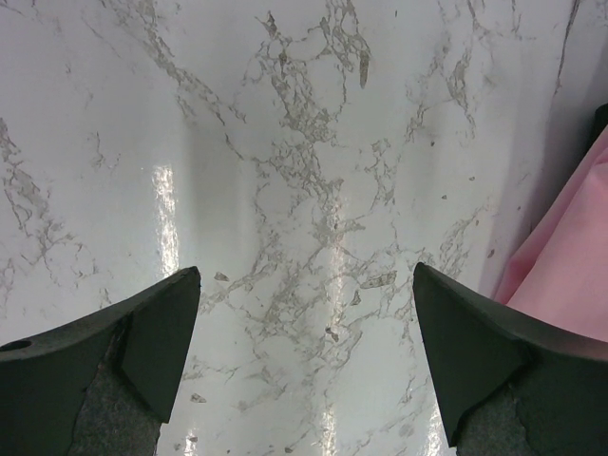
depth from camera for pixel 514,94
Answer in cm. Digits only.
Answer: 24.1
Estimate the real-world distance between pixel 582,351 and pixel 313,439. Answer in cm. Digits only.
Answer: 25.8
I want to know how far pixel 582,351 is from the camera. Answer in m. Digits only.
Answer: 0.067
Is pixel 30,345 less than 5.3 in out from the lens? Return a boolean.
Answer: True
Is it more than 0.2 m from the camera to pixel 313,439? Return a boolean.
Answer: True
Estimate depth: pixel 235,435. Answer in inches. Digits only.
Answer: 10.5
